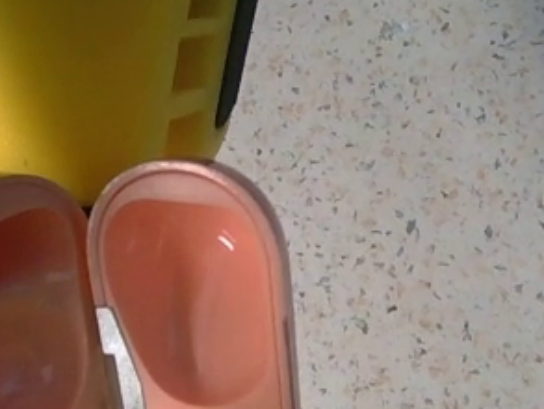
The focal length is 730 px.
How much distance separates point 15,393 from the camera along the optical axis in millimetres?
88

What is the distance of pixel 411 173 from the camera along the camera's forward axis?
0.257 m

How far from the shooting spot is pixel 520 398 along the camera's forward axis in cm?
23.6

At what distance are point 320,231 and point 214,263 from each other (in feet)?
0.592

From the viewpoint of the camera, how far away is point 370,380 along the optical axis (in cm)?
25.0

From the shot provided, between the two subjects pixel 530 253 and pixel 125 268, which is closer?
pixel 125 268

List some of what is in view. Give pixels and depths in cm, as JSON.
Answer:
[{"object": "pink case", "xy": [13, 357], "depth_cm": 8.7}]

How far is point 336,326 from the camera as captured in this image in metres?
0.256

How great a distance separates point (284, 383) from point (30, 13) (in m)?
0.051

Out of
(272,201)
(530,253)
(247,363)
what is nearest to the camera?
(247,363)

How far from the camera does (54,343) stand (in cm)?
9.1

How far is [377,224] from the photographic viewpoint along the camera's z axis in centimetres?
25.8

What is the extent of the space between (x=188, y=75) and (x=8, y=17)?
2.3 centimetres

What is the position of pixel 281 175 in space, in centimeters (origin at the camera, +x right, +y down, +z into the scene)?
(0.4, -1.1, 27.1)

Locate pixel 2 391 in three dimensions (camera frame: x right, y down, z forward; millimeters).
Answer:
(-32, 22, 86)

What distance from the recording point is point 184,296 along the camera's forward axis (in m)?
0.088

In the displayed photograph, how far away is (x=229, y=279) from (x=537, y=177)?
188mm

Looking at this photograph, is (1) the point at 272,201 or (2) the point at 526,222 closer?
(2) the point at 526,222
